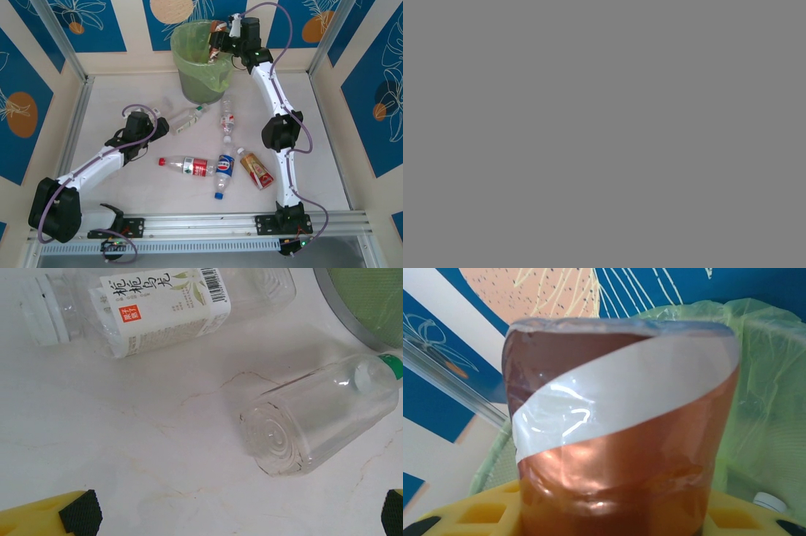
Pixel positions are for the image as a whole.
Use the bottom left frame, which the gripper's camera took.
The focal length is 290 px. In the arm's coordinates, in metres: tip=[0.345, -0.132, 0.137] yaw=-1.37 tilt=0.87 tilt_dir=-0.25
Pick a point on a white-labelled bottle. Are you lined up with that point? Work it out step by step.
White-labelled bottle: at (157, 303)
Going straight down, the gripper lands at: (157, 497)
Gap right in the picture ~ -0.020 m
Gap up in the picture ~ 0.116 m
Picture right, in the arm's axes = (cos(yaw), sin(yaw)) = (cos(-1.37), sin(-1.37)) = (0.199, -0.980)
Picture up, in the arm's axes = (-sin(yaw), cos(yaw)) = (0.980, 0.199)
Move = gap right * picture right + gap up * picture up = -0.020 * (0.199, -0.980) + 0.116 * (0.980, 0.199) = (0.110, 0.043) m
Goal = tip + move = (0.345, -0.132) + (0.110, 0.043) = (0.455, -0.089) m
Distance to move = sqrt(0.110**2 + 0.043**2) = 0.118 m
Lined up (within 0.02 m)? 0.118 >= 0.02, so no
